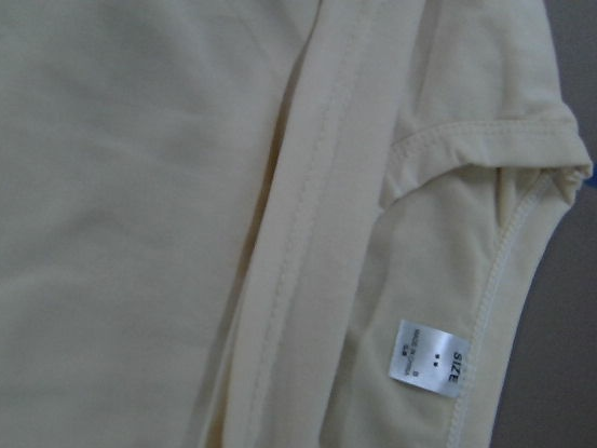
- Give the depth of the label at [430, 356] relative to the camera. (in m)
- 0.170 m
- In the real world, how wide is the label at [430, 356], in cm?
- 2.5 cm
